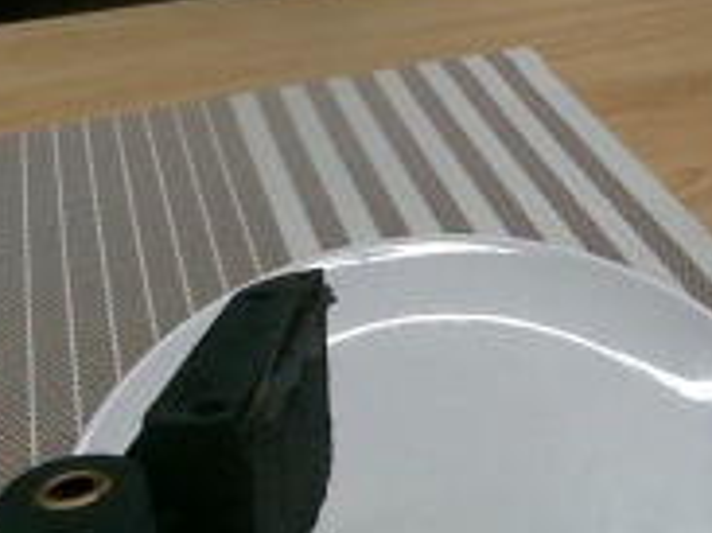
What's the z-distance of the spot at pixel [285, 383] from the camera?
7.9 cm
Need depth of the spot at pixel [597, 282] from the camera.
26.6 cm
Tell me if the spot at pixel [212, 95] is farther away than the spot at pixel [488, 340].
yes
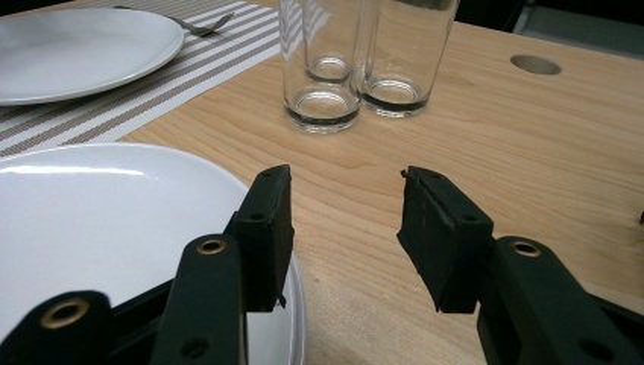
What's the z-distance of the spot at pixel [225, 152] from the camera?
21.7 cm
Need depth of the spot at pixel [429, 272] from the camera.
8.5 cm
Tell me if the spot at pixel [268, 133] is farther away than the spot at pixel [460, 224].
yes
